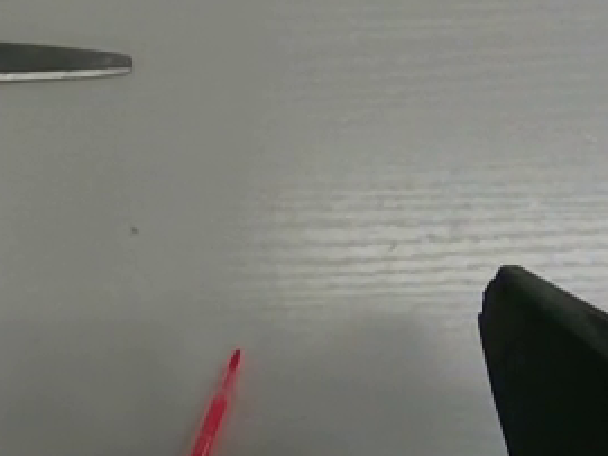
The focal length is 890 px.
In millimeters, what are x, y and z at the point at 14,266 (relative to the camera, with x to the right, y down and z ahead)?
(-91, 12, 273)

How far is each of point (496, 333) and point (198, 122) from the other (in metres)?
0.15

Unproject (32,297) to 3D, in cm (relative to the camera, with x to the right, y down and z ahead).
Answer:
(-8.5, 2.2, 27.2)

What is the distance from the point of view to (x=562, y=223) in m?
0.26

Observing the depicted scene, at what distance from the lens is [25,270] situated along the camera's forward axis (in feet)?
0.90

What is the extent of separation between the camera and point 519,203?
266mm

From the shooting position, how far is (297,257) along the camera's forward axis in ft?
0.88

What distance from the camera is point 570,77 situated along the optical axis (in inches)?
10.57

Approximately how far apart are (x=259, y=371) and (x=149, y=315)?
0.123 feet

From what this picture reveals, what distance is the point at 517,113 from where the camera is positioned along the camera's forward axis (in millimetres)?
268

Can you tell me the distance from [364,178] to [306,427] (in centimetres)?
7.5

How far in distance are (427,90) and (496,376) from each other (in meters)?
0.14

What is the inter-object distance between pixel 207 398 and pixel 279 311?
33mm

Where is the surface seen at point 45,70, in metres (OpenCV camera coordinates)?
(-0.084, -0.051, 0.278)

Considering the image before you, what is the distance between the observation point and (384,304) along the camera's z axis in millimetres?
265

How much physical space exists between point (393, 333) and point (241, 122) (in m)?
0.08

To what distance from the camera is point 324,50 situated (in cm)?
27.4

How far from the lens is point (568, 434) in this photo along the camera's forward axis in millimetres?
116
